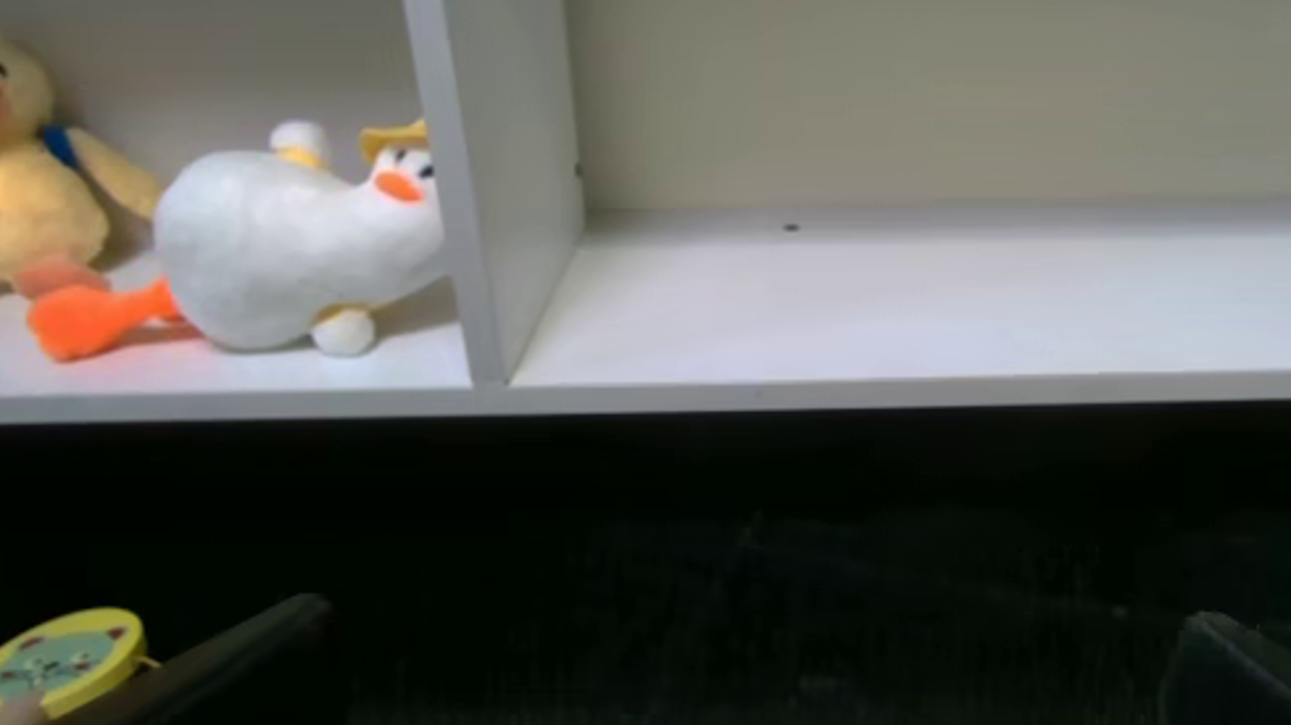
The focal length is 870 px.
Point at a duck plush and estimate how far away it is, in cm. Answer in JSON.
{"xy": [296, 249], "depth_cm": 31.1}
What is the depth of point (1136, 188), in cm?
47.1
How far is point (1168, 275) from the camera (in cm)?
38.7
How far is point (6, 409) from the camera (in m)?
0.32
